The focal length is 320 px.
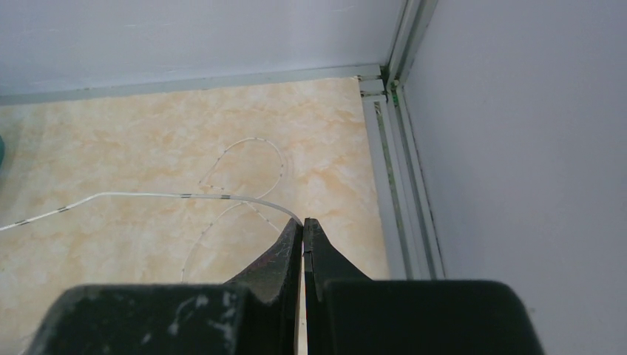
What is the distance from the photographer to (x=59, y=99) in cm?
48.4

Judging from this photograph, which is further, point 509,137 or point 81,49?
point 81,49

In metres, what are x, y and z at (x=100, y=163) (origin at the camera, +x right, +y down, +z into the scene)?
(-0.294, -0.023, 0.438)

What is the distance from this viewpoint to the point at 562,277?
8.50 inches

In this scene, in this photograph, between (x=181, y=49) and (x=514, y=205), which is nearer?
(x=514, y=205)

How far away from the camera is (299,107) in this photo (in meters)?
0.466

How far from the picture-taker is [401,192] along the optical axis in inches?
16.73

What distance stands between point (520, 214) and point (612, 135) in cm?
9.6

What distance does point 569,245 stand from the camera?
208mm

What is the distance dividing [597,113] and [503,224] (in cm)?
12.4

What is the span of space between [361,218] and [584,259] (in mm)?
233

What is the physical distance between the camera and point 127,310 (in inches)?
1.24

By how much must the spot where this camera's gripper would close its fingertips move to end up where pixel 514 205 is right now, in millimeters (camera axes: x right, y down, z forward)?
(168, 0, 110)

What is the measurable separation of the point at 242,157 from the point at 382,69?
0.875 ft

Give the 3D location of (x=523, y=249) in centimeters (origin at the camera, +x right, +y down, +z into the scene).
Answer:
(16.8, 5.6, 25.3)

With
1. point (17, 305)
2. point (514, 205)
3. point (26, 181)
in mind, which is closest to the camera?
point (514, 205)

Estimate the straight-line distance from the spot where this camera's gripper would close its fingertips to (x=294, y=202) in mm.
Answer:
266

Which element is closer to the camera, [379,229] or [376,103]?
[379,229]

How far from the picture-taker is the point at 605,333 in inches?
7.38

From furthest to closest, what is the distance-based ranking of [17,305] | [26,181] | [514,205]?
[26,181] > [17,305] > [514,205]

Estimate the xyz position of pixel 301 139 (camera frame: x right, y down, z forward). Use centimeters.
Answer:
(-1.7, -5.6, 44.7)

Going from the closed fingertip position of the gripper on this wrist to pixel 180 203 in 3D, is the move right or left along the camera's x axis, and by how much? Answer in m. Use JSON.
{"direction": "left", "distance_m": 0.169}

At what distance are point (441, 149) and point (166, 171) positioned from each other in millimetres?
358

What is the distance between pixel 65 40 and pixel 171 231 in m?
0.293

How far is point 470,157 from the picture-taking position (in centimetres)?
32.2

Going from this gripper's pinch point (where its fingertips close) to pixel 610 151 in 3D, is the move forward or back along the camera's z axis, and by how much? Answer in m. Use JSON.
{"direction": "forward", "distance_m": 0.026}

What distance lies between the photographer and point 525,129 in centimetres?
24.0
